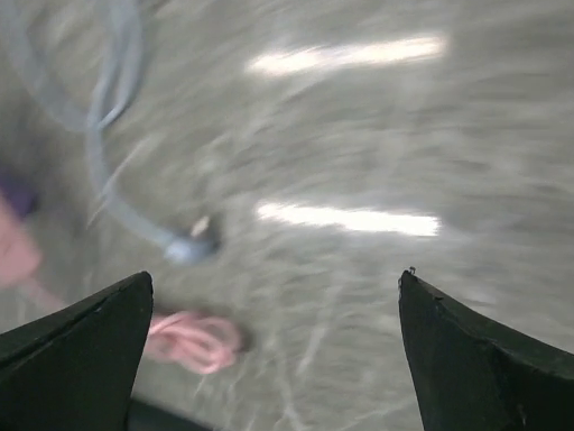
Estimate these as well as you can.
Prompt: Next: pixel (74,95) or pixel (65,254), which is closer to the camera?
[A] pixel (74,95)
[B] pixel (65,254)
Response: [A] pixel (74,95)

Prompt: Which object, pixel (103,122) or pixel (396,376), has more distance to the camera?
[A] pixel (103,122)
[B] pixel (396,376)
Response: [A] pixel (103,122)

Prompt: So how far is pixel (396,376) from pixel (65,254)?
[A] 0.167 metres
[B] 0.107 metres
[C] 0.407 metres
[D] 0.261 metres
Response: [C] 0.407 metres

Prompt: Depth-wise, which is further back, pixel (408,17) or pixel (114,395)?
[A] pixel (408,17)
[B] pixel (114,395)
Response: [A] pixel (408,17)

